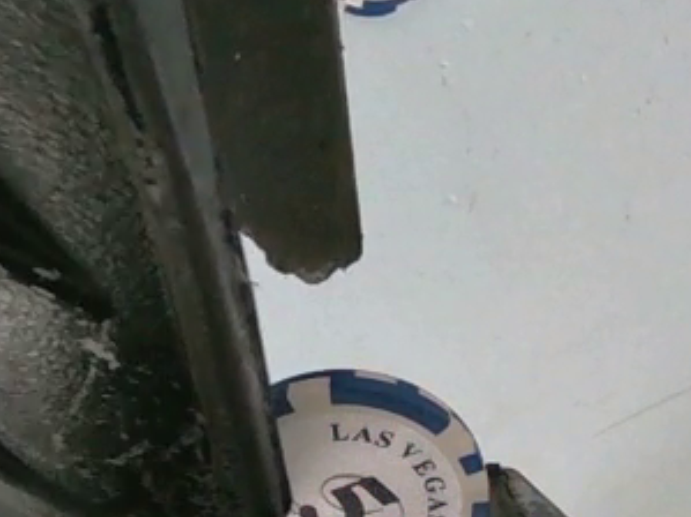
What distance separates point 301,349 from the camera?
0.340m

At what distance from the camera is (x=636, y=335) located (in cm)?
33.6

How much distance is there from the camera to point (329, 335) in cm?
33.9

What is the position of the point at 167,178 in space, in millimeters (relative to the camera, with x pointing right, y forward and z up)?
(-13, 74, 6)

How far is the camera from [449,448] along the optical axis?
128 millimetres

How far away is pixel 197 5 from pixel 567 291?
218 millimetres

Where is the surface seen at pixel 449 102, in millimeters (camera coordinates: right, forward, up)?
(33, 318, 48)

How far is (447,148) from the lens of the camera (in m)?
0.322

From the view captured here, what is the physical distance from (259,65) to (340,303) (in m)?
0.195

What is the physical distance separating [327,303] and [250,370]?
0.814ft

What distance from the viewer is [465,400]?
344 mm

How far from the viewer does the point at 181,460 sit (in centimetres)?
8.9

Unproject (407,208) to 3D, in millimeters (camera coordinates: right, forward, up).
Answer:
(20, 327, 15)

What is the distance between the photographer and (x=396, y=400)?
0.126 meters

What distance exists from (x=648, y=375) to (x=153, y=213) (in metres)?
0.293

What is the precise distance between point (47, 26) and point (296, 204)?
0.088 m

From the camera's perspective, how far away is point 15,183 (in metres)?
0.077

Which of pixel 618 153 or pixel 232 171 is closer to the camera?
pixel 232 171

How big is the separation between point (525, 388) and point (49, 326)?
27.6 centimetres
